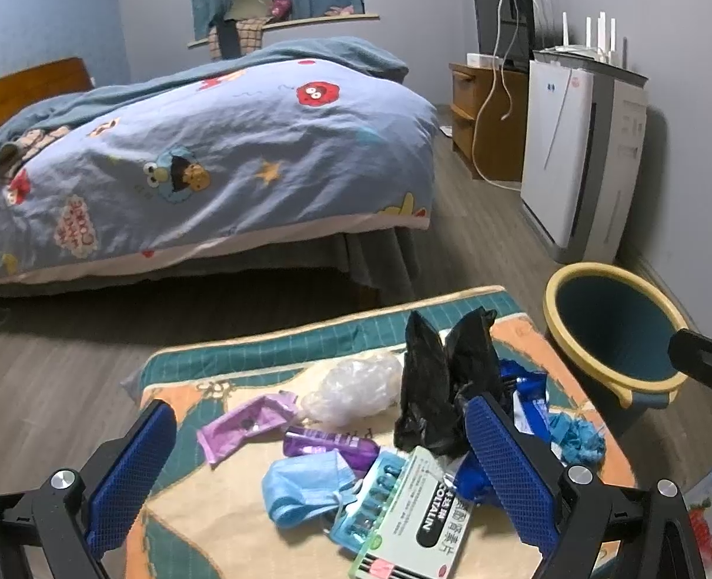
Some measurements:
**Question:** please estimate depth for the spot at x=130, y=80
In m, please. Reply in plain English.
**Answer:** The spot at x=130, y=80 sits 2.546 m from the camera.

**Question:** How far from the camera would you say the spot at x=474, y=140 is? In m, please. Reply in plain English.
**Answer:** The distance from the camera to the spot at x=474, y=140 is 1.382 m.

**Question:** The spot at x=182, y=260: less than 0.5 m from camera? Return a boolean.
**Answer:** False

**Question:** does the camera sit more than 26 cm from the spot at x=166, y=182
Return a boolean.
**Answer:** True

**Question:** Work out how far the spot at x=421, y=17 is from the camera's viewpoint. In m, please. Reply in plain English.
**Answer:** The distance from the camera to the spot at x=421, y=17 is 2.317 m.

